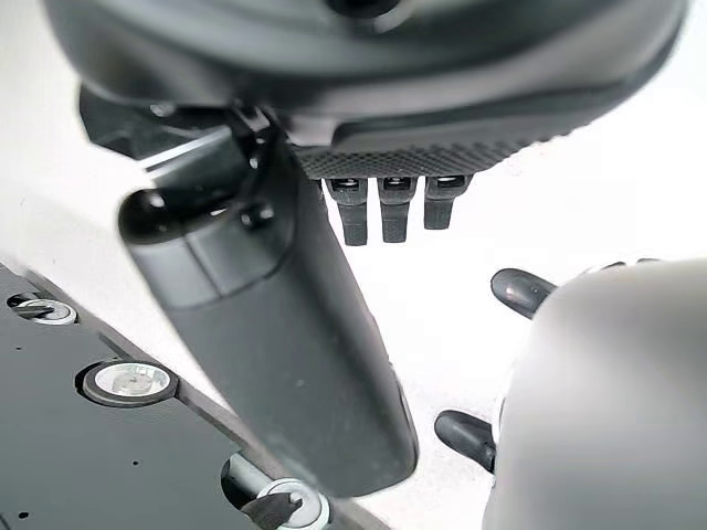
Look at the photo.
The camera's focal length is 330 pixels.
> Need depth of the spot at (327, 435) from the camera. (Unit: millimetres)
86 mm.
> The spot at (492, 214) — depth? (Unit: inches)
21.7 in.
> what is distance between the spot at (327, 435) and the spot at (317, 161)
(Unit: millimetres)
70 mm.
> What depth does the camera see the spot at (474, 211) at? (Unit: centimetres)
56.1 cm.
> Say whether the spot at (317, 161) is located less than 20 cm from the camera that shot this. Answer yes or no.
Yes.
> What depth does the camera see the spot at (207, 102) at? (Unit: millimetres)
50 mm.
